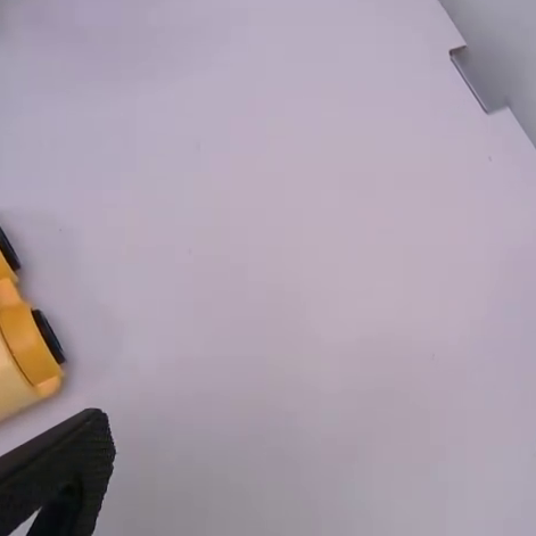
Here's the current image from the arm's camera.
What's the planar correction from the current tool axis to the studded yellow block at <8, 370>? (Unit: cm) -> 12.2 left, 3.7 down
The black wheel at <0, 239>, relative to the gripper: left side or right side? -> left
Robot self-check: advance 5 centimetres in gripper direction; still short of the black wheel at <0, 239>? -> Yes.
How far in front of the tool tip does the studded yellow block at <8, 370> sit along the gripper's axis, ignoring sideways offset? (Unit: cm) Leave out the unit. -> 6.5
